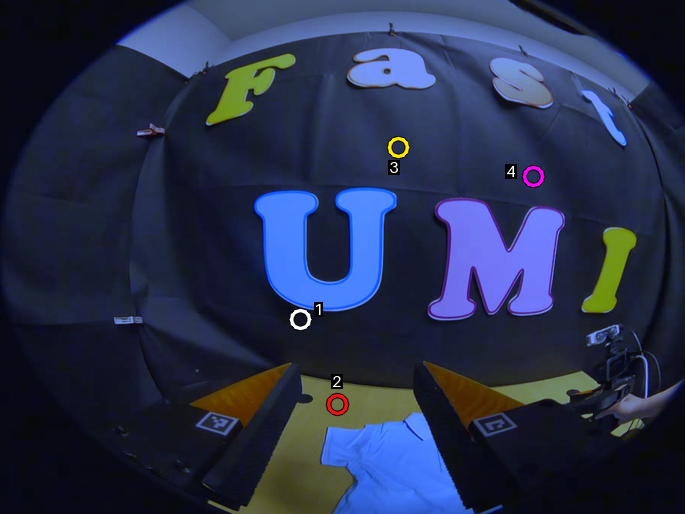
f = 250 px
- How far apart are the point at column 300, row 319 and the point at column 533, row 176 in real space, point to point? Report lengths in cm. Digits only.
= 69.9
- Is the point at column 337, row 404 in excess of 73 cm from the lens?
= no
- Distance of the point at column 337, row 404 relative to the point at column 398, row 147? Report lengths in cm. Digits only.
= 75.3
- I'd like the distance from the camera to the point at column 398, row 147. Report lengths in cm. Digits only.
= 47.7
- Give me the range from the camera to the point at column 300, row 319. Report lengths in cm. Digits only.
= 58.7
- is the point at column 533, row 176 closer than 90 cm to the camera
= yes
